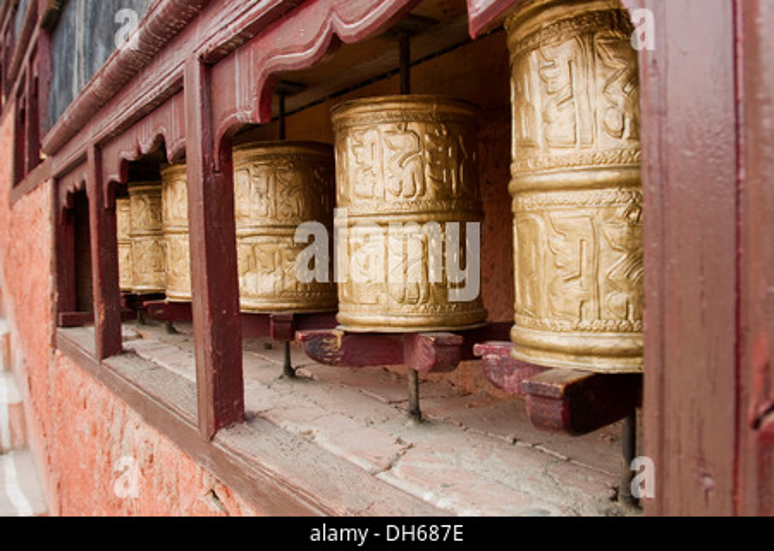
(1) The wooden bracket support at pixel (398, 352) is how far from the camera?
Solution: about 139.5 cm
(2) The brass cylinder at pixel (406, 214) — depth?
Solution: about 133.4 cm
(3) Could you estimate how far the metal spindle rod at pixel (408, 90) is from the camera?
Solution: about 145.2 cm
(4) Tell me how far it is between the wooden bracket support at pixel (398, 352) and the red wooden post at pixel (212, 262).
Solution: about 30.7 cm
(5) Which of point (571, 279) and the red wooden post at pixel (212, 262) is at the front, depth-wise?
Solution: point (571, 279)
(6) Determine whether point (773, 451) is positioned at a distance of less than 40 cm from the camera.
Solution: no
